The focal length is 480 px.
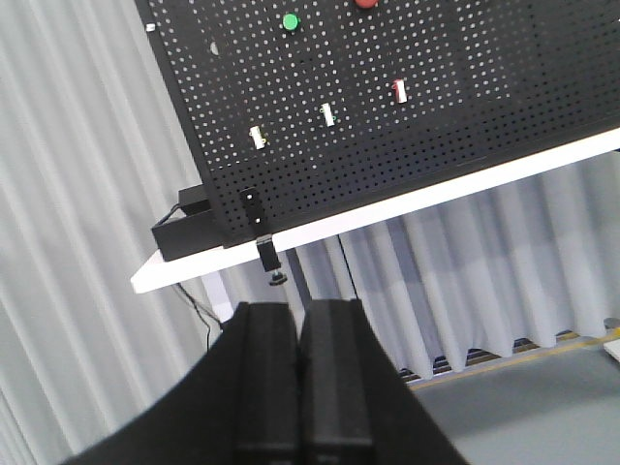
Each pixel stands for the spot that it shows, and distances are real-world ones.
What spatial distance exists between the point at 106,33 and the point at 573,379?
5.789 feet

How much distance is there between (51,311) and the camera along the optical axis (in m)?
1.65

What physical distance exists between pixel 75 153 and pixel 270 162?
1.00m

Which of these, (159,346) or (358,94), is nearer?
(358,94)

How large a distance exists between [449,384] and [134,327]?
1.09 meters

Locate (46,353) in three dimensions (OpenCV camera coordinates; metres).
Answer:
(-0.879, 0.495, 1.672)

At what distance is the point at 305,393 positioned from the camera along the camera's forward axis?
0.09 meters

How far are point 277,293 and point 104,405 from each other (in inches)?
29.03

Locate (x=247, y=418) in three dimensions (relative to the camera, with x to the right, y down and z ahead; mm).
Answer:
(-9, 34, 79)

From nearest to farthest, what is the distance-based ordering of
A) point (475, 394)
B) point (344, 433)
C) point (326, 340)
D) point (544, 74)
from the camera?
point (344, 433), point (326, 340), point (544, 74), point (475, 394)

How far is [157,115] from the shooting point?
153.2cm

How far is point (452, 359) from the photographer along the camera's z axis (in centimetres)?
162.2

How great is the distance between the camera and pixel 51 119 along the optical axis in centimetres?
153.2

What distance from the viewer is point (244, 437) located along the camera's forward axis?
7.4 centimetres

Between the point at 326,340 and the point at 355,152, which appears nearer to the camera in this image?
the point at 326,340

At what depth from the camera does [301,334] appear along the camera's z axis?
109 mm

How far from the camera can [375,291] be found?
159.2 centimetres

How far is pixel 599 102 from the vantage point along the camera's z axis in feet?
2.66

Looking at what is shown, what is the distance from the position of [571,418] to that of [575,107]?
946 millimetres

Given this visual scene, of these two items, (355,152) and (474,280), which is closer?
(355,152)

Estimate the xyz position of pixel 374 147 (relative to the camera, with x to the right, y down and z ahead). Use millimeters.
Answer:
(128, -109, 825)

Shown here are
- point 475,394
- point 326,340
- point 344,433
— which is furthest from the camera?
point 475,394

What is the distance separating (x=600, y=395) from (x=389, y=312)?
24.86 inches
